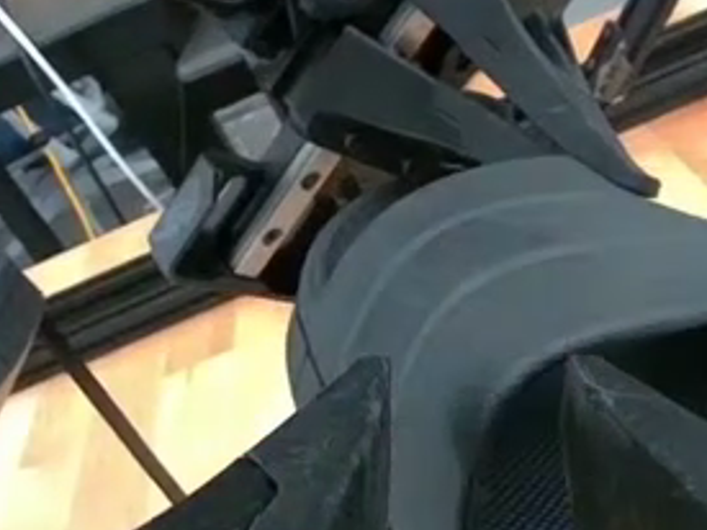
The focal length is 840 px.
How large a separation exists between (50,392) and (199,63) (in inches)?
14.25

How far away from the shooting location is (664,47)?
52.5cm

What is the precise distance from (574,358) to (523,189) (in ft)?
0.220

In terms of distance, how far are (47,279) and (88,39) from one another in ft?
0.771

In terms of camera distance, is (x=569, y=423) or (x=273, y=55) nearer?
(x=569, y=423)

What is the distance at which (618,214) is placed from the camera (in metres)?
0.146

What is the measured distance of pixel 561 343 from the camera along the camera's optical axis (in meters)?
0.113

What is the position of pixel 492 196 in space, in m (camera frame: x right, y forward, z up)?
(0.027, 0.160, 0.013)

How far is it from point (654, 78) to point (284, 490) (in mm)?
501

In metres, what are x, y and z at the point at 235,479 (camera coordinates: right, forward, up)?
(-0.010, 0.071, -0.018)

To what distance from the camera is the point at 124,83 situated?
2.650ft

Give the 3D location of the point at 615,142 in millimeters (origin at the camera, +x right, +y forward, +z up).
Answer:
(59, 184, 28)

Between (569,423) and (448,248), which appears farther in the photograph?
(448,248)

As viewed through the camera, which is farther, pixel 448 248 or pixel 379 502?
pixel 448 248

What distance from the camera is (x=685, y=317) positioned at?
0.367 feet

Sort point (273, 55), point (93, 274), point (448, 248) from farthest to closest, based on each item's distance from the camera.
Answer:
point (93, 274) > point (273, 55) > point (448, 248)

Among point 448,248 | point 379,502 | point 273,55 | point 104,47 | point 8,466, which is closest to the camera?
point 379,502

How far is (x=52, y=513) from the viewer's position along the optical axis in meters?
0.455

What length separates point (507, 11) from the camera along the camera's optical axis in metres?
0.183

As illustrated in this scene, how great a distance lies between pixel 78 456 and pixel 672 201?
361 millimetres

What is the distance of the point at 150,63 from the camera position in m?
0.798

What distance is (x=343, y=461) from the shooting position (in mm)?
74

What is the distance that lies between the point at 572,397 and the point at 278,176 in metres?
0.140
